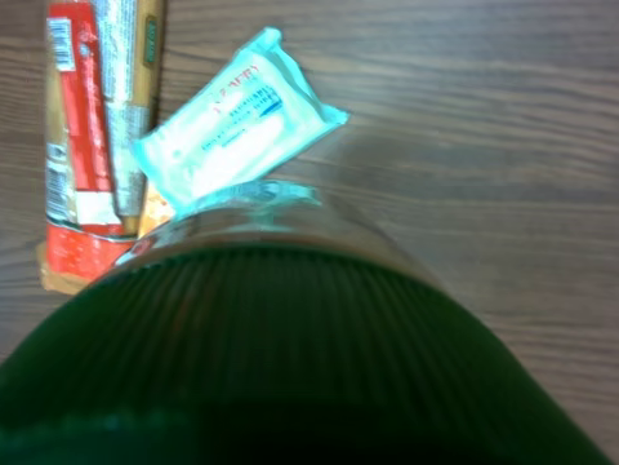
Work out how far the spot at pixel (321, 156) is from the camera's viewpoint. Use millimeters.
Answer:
It's about 300 mm away.
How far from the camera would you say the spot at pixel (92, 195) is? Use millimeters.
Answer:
289 mm or so.
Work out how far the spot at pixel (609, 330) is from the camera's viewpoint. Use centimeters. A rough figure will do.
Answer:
About 30 cm from the camera.
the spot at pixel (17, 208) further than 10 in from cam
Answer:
Yes
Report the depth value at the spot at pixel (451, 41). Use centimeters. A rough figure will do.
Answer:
Maybe 27 cm.
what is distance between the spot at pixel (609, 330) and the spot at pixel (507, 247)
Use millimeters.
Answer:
Around 88 mm, point to point.
